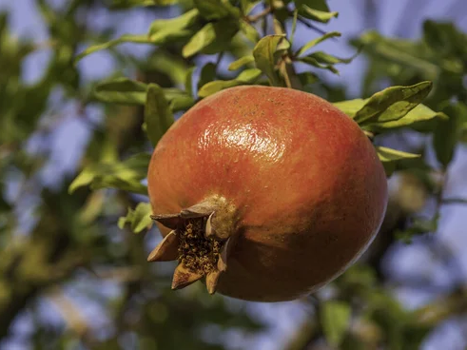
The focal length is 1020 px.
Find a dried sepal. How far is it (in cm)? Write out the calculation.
Position in the image: (199, 209)
Endpoints: (180, 215), (215, 204)
Size in pixels = √((215 - 180)² + (215 - 204)²) = 37 px
Real size ≈ 1.3 cm
Depth = focal length × real size / size in pixels = 1020 × 1.3 / 37 = 35.8 cm
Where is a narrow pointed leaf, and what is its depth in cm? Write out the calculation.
Position in the image: (115, 175)
Endpoints: (70, 184), (146, 170)
Size in pixels = √((146 - 70)² + (184 - 170)²) = 77 px
Real size ≈ 3.4 cm
Depth = focal length × real size / size in pixels = 1020 × 3.4 / 77 = 45.0 cm
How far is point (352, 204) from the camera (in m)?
0.35
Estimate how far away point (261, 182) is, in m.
0.35
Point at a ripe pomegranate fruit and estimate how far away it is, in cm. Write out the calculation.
Position in the image: (264, 194)
Endpoints: (152, 205), (384, 181)
Size in pixels = √((384 - 152)² + (205 - 181)²) = 233 px
Real size ≈ 8.2 cm
Depth = focal length × real size / size in pixels = 1020 × 8.2 / 233 = 35.9 cm
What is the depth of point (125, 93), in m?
0.45
